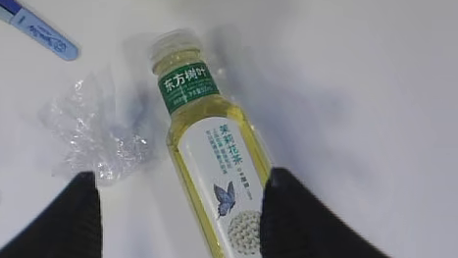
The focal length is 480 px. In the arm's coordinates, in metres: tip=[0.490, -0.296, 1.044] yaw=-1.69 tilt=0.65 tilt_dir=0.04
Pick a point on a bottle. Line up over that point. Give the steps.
Bottle: pixel (215, 171)
Spot straight below the gripper: (208, 187)
Gap right in the image ≈ 0.005 m
Gap up in the image ≈ 0.011 m
Image right, in the arm's axes = (cos(yaw), sin(yaw)) = (cos(-1.69), sin(-1.69)) = (-0.119, -0.993)
Image up, in the arm's axes = (-sin(yaw), cos(yaw)) = (0.993, -0.119)
Move = gap right * image right + gap up * image up = 0.005 * (-0.119, -0.993) + 0.011 * (0.993, -0.119) = (0.010, -0.006) m
Target = tip + move = (0.490, -0.296) + (0.010, -0.006) = (0.500, -0.302) m
Length of the move = sqrt(0.010^2 + (-0.006)^2) = 0.012 m
Lined up before moving (within 0.02 m)? 0.012 < 0.02, so yes
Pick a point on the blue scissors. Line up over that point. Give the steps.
Blue scissors: pixel (19, 17)
Spot straight below the gripper: (208, 187)
Gap right in the image ≈ -0.167 m
Gap up in the image ≈ 0.148 m
Image right, in the arm's axes = (cos(yaw), sin(yaw)) = (cos(-1.69), sin(-1.69)) = (-0.119, -0.993)
Image up, in the arm's axes = (-sin(yaw), cos(yaw)) = (0.993, -0.119)
Move = gap right * image right + gap up * image up = -0.167 * (-0.119, -0.993) + 0.148 * (0.993, -0.119) = (0.167, 0.148) m
Target = tip + move = (0.490, -0.296) + (0.167, 0.148) = (0.657, -0.148) m
Length of the move = sqrt(0.167^2 + 0.148^2) = 0.223 m
Lined up before moving (within 0.02 m)? 0.223 >= 0.02, so no
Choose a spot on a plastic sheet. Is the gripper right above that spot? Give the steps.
Plastic sheet: pixel (87, 131)
Spot straight below the gripper: (208, 187)
Gap right in the image ≈ -0.101 m
Gap up in the image ≈ 0.045 m
Image right, in the arm's axes = (cos(yaw), sin(yaw)) = (cos(-1.69), sin(-1.69)) = (-0.119, -0.993)
Image up, in the arm's axes = (-sin(yaw), cos(yaw)) = (0.993, -0.119)
Move = gap right * image right + gap up * image up = -0.101 * (-0.119, -0.993) + 0.045 * (0.993, -0.119) = (0.057, 0.095) m
Target = tip + move = (0.490, -0.296) + (0.057, 0.095) = (0.547, -0.201) m
Length of the move = sqrt(0.057^2 + 0.095^2) = 0.111 m
Lined up (within 0.02 m)? 0.111 >= 0.02, so no
